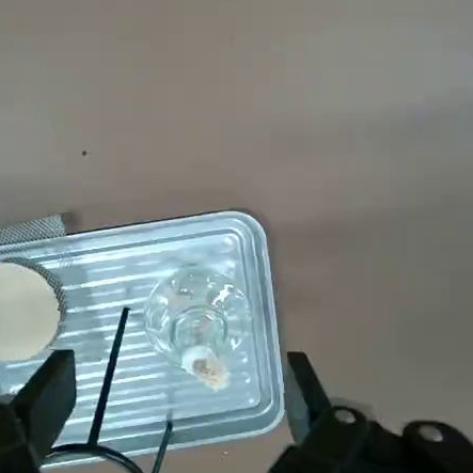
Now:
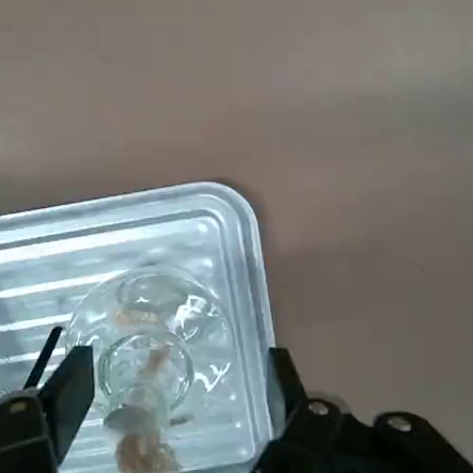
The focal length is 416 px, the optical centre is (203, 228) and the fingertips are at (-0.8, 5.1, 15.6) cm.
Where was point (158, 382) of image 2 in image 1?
[209, 334]
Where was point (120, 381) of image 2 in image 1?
[183, 336]
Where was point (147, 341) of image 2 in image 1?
[199, 313]
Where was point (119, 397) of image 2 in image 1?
[184, 345]
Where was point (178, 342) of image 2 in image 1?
[219, 313]
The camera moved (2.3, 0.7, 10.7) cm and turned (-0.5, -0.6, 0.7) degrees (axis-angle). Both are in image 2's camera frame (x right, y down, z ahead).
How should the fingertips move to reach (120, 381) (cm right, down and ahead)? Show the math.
Same point in image 1: (183, 336)
Lens distortion: small
With the camera's turn undone = (183, 336) rotated by (0.5, 0.6, -0.7) degrees = (189, 332)
Disparity in x = 189 - 120 = 69 px
Pixels from centre = 189 - 203 = -14 px
Depth = (focal length * move right - pixels from centre * move ahead) / disparity = (416 * 2.3 - (-14) * 10.7) / 69 = (956.8 - (-149.8)) / 69 = 1106.6 / 69 = 16.0 cm
Right of the camera = (x - centre x) * depth / focal length = (120 - 203) * 16.0 / 416 = -3.2 cm
Down from the camera = (y - centre y) * depth / focal length = (381 - 228) * 16.0 / 416 = 5.9 cm
Offset = (right, down, depth) - fingertips = (-3.2, 5.9, 16.0) - (-0.8, 5.1, 15.6) = (-2.4, 0.8, 0.4) cm
If I closed now, would that point be between the fingertips? maybe
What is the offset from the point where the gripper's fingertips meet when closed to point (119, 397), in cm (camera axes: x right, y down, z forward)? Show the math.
Same point in image 1: (184, 345)
Lens distortion: small
With the camera's turn undone = (184, 345) rotated by (0.5, 0.6, -0.7) degrees = (190, 341)
Disparity in x = 190 - 119 = 71 px
Pixels from centre = 190 - 203 = -13 px
Depth = (focal length * move right - pixels from centre * move ahead) / disparity = (416 * 2.3 - (-13) * 10.7) / 71 = (956.8 - (-139.1)) / 71 = 1095.9 / 71 = 15.4 cm
Right of the camera = (x - centre x) * depth / focal length = (119 - 203) * 15.4 / 416 = -3.1 cm
Down from the camera = (y - centre y) * depth / focal length = (397 - 228) * 15.4 / 416 = 6.3 cm
Offset = (right, down, depth) - fingertips = (-3.1, 6.3, 15.4) - (-0.8, 5.1, 15.6) = (-2.3, 1.2, -0.2) cm
If I closed now, would that point be between the fingertips? maybe
